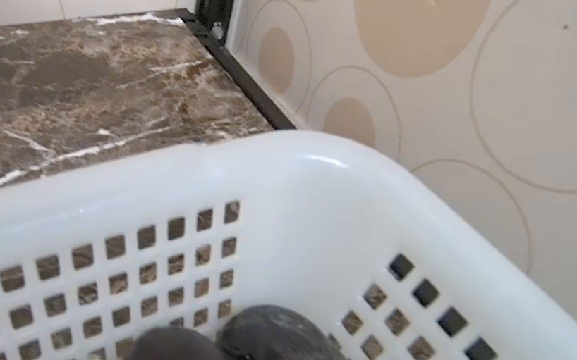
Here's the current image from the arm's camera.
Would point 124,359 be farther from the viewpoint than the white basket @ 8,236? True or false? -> True
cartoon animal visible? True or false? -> False
